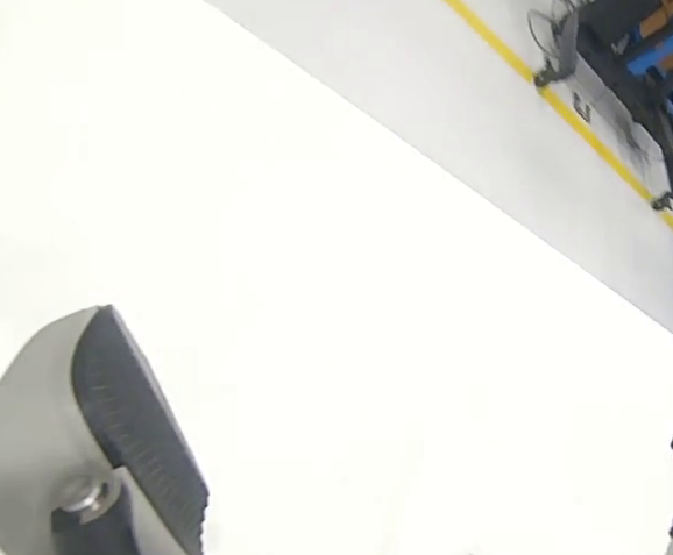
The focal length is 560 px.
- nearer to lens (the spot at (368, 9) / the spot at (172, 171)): the spot at (172, 171)
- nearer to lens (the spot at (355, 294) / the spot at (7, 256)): the spot at (7, 256)
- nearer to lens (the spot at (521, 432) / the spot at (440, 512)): the spot at (440, 512)
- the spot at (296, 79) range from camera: 44cm
